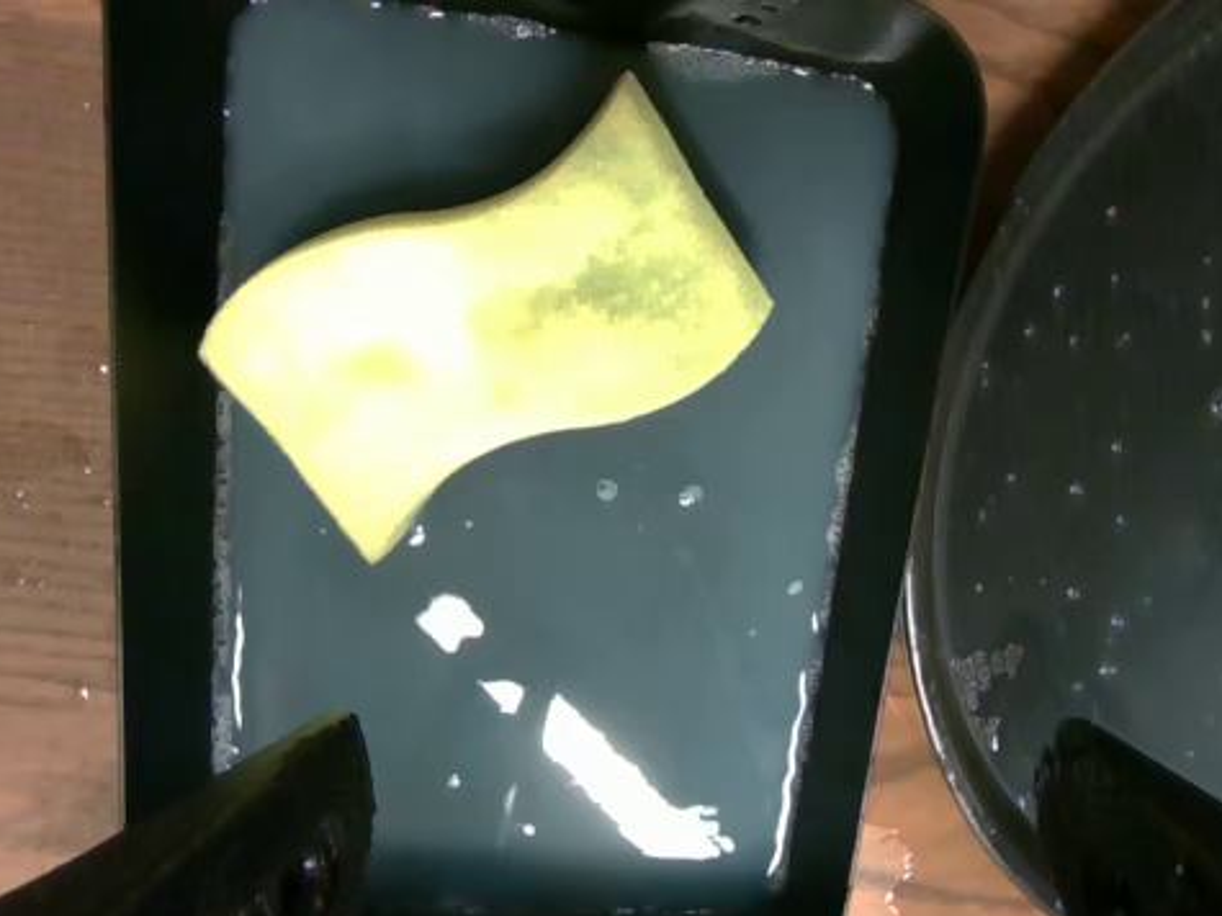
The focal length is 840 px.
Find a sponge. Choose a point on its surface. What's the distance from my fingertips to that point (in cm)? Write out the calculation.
Where the fingertips would meet: pixel (697, 760), depth ≈ 9.5 cm
Sponge: pixel (451, 333), depth ≈ 19.4 cm
Forward = object depth - fingertip depth = 19.4 - 9.5 = 9.9 cm
Right of the fingertips ≈ -5.8 cm
Down from the fingertips ≈ -6.4 cm
Distance = sqrt(forward^2 + right^2 + down^2) = sqrt(9.9^2 + (-5.8)^2 + (-6.4)^2) = 13.1 cm
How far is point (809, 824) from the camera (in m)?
0.26
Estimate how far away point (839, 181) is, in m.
0.23
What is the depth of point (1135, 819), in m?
0.07
